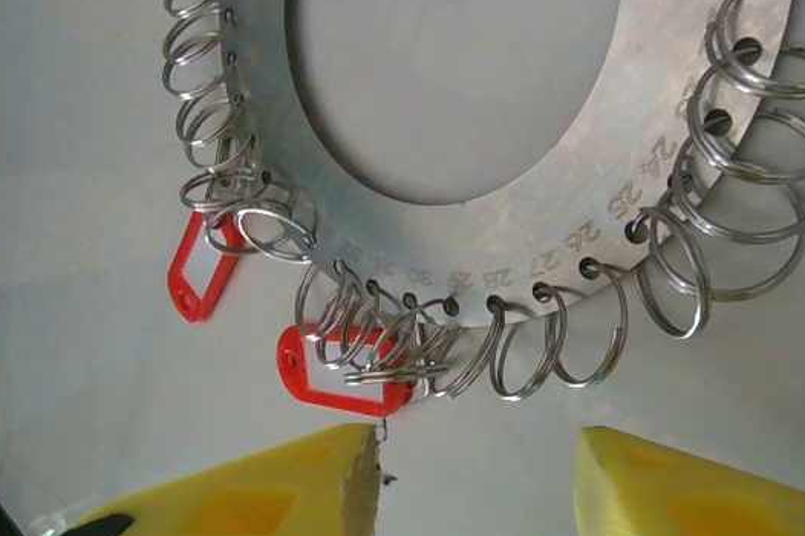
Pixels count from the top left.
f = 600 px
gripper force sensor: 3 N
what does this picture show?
a flat metal ring with numbered holes holds lots of split rings and a couple of red-framed tags, with yellow gripper fingers in front of it.

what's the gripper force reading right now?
the gripper force sensor reads 3 N.

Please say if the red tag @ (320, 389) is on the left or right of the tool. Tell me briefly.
Hmm, left.

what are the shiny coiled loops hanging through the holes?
metal split rings

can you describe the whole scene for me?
a flat silver ring with numbers stamped by its holes lies on a plain greyish surface. small metal rings are looped through the holes, and two red-framed tags hang on the left and lower side. two yellow gripper fingers poke in from the bottom.

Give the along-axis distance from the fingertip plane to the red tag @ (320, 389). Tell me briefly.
Around 5.9 cm to go.

